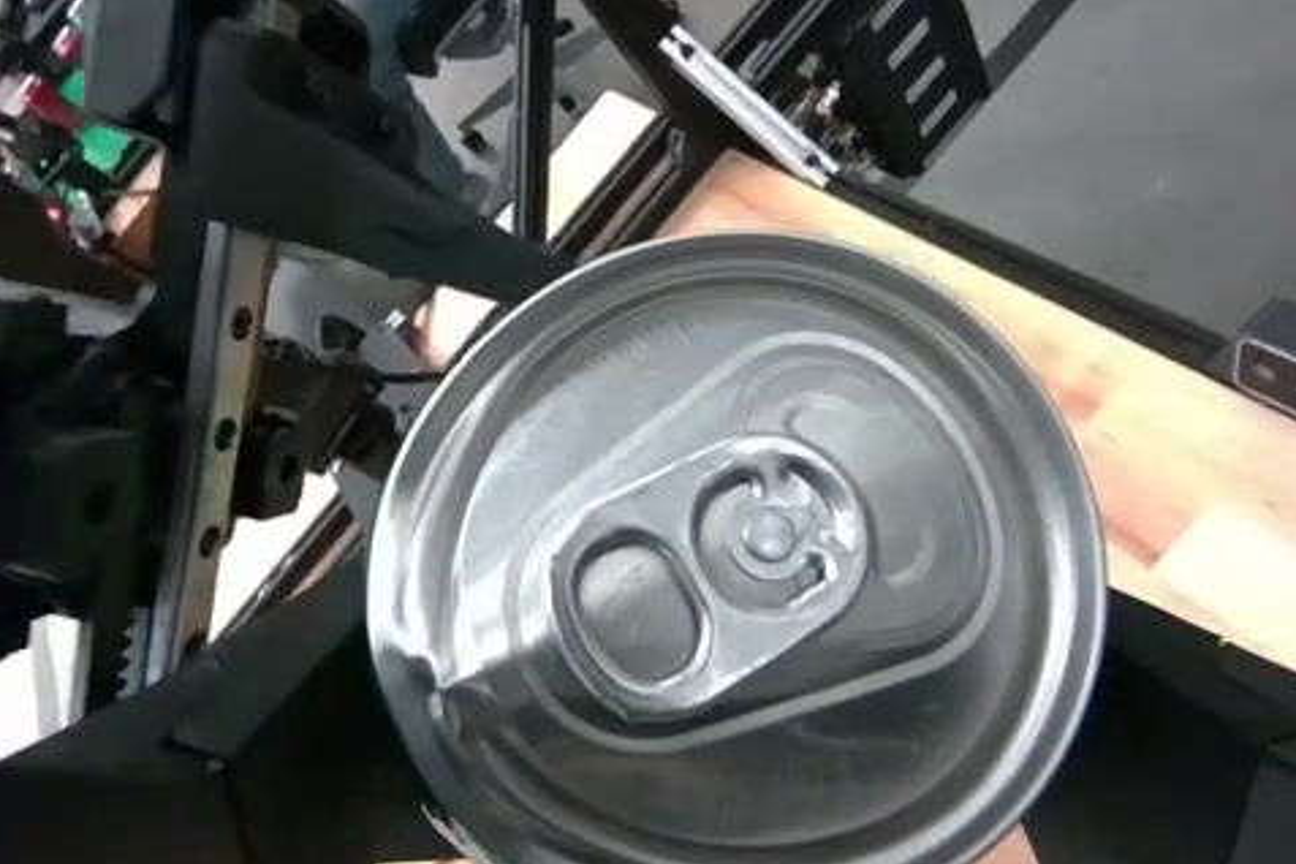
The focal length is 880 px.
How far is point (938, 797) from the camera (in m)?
0.072
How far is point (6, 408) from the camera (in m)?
0.147
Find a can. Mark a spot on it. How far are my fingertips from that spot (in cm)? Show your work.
Where the fingertips would meet: pixel (693, 582), depth ≈ 11.0 cm
Can: pixel (743, 566), depth ≈ 7.6 cm
Ahead = object depth - fingertip depth = 7.6 - 11.0 = -3.4 cm
Right of the fingertips ≈ 0.1 cm
Down from the fingertips ≈ -0.7 cm
Straight-line distance = sqrt(ahead^2 + right^2 + down^2) = sqrt((-3.4)^2 + 0.1^2 + (-0.7)^2) = 3.5 cm
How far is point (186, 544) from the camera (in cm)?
16.8
